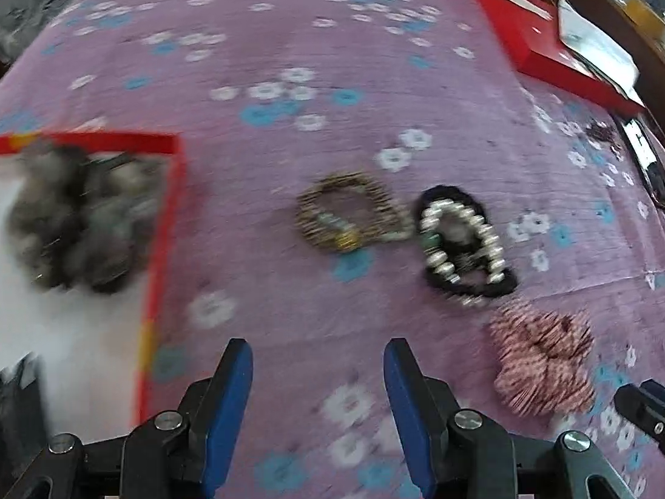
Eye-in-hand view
camera-to-checked scrunchie distance: 0.187 meters.
pixel of the red-rimmed white tray: (162,235)
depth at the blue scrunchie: No blue scrunchie visible.
